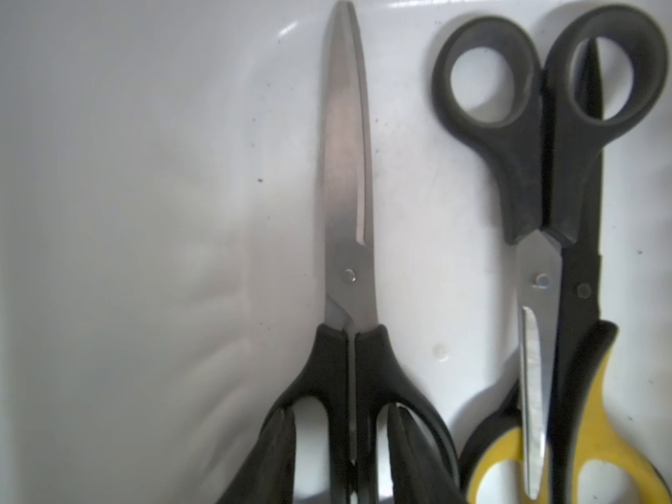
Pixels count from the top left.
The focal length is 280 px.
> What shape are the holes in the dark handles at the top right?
Rounded ovals
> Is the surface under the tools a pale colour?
Yes, the surface under the tools is white.
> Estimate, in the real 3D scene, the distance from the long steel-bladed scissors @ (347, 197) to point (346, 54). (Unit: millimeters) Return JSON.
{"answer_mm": 44}
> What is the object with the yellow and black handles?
A pair of scissors
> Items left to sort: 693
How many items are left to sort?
693 items
